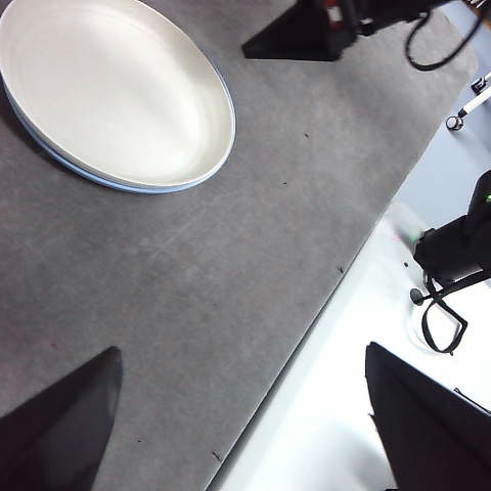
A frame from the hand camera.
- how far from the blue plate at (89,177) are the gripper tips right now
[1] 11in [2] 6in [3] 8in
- [1]
